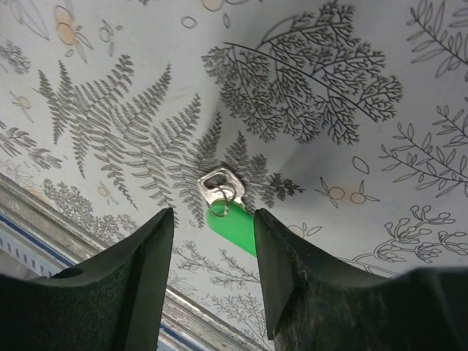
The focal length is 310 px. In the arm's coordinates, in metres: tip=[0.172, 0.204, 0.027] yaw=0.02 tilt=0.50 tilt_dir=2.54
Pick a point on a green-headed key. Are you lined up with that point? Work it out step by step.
Green-headed key: pixel (227, 218)
Where the gripper would land: (228, 192)
Offset right in the picture ~ 0.001 m
Offset up in the picture ~ -0.014 m
Picture right, in the arm's axes = (cos(yaw), sin(yaw)) = (cos(0.02), sin(0.02)) = (1.000, 0.020)
Picture up, in the arm's axes = (-sin(yaw), cos(yaw)) = (-0.020, 1.000)
Move = offset right * picture right + offset up * picture up = 0.001 * (1.000, 0.020) + (-0.014) * (-0.020, 1.000) = (0.001, -0.014) m
Target = tip + move = (0.172, 0.204) + (0.001, -0.014) = (0.173, 0.190) m
Length of the move = sqrt(0.001**2 + (-0.014)**2) = 0.014 m
Lined up (within 0.02 m)? 0.014 < 0.02, so yes
